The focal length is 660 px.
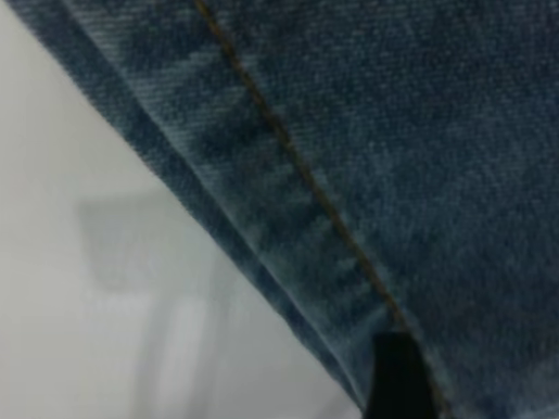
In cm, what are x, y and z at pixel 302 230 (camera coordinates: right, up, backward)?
(0.4, -0.4, -12.3)

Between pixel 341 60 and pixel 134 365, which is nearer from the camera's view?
pixel 341 60

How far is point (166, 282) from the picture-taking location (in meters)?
0.134

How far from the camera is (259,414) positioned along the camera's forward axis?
156mm

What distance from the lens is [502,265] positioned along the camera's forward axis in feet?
0.427

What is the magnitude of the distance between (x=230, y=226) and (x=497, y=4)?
0.192 feet

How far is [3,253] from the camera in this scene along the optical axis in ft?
0.426

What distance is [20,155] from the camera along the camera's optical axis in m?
0.119

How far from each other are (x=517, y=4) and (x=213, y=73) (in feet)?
0.158

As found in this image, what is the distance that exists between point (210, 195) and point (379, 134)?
1.26 inches

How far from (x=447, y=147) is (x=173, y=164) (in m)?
0.048

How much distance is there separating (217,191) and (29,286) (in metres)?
0.046

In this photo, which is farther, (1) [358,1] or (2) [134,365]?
(2) [134,365]

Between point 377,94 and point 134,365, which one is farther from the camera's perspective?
point 134,365

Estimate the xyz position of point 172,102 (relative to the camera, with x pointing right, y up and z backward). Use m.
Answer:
(-0.017, 0.017, -0.109)

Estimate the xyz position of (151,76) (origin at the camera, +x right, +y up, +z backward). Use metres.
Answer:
(-0.020, 0.021, -0.107)

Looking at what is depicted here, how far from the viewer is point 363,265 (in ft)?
0.420

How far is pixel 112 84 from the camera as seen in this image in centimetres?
10.9

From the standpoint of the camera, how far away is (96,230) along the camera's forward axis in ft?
0.416

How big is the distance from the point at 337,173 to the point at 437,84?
0.074 ft

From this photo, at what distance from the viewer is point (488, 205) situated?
12.3cm
